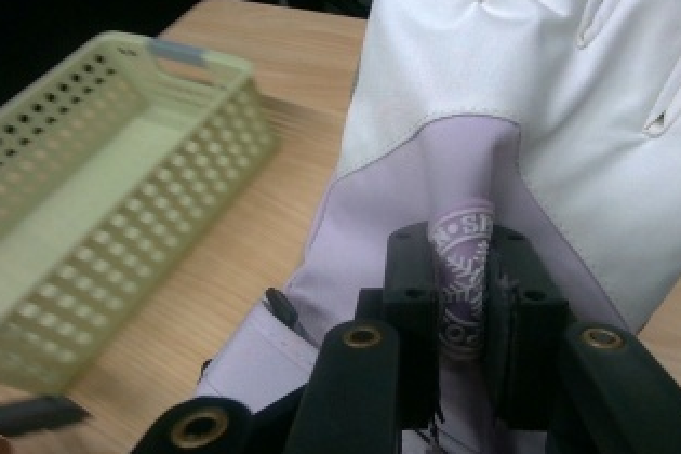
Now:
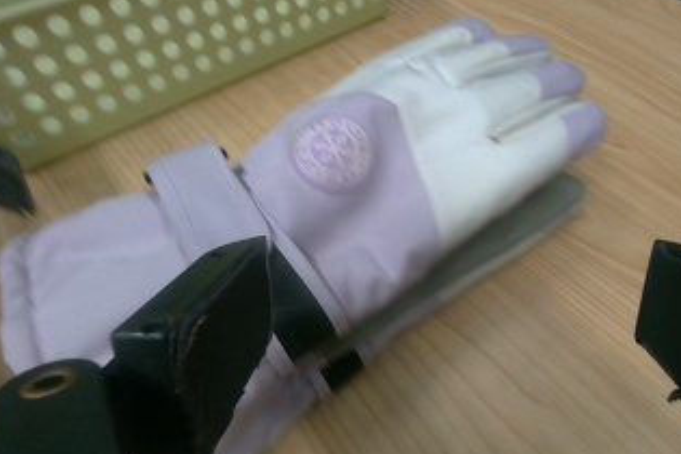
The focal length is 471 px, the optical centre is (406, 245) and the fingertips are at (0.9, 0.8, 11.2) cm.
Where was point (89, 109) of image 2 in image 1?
[88, 331]
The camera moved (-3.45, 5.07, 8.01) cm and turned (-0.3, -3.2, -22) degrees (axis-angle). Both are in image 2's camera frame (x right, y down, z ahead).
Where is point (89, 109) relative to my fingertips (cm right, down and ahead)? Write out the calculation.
In image 1: (88, 331)
Lens distortion: small
Without the rotation = (88, 331) rotated by (0.3, 3.2, 22) degrees = (116, 210)
Parallax in y = 210 - 109 = 101 px
Pixels from centre = 210 - 245 = -35 px
Depth = (focal length × move down - pixels from centre × move ahead) / parallax = (471 × 5.07 - (-35) × 8.01) / 101 = (2387.97 - (-280.35)) / 101 = 2668.32 / 101 = 26.4 cm
Right of the camera ≈ -18.0 cm
Down from the camera ≈ -7.7 cm
Offset = (right, down, depth) - fingertips = (-18.0, -7.7, 26.4) - (0.9, 0.8, 11.2) = (-18.9, -8.5, 15.2) cm
Between the fingers? no
